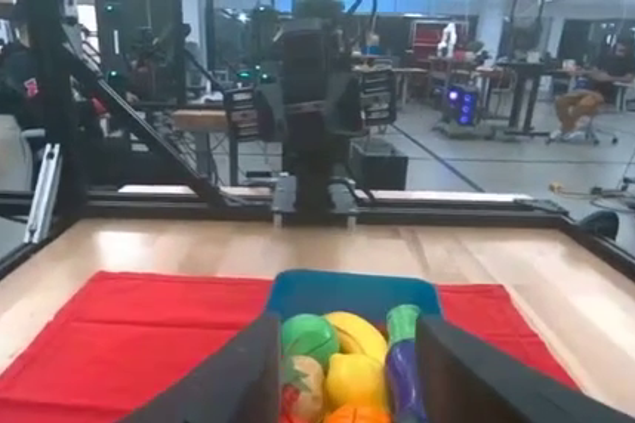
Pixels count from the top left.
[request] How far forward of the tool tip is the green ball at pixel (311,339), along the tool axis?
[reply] 21.1 centimeters.
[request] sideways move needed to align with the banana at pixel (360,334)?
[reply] 3.9 centimeters right.
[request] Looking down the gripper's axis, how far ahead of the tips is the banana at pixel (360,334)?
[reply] 22.9 centimeters.
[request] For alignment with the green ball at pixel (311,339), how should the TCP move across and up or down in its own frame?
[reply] 0.1 centimeters right and 11.8 centimeters down.
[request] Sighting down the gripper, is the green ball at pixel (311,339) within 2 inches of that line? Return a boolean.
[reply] False
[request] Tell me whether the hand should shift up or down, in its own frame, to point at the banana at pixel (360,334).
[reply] Down.
